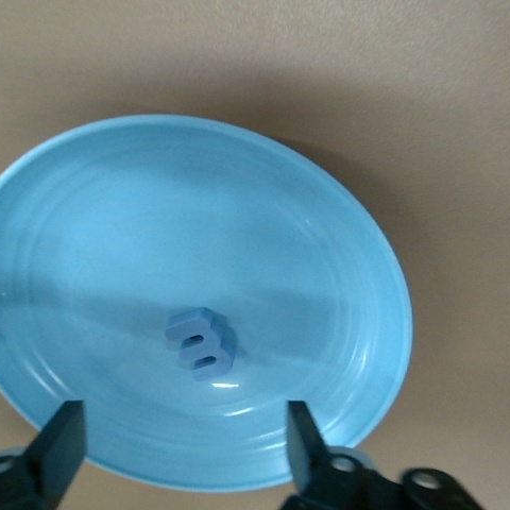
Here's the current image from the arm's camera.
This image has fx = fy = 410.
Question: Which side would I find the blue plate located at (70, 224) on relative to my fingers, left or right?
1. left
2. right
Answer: 1

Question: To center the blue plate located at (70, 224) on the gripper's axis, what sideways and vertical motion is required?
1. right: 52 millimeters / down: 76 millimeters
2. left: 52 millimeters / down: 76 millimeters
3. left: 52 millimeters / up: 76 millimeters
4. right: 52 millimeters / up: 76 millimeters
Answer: 3

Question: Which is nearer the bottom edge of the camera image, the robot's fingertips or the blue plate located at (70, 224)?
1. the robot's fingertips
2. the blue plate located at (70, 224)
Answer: 1

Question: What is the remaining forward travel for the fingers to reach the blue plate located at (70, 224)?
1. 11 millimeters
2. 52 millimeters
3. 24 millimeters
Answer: 3

